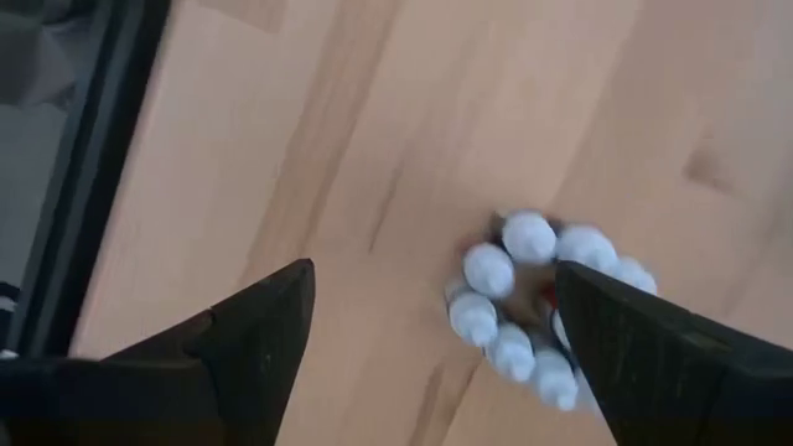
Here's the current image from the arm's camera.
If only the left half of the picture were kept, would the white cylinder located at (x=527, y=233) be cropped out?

yes

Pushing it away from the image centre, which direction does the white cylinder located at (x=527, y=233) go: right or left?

right

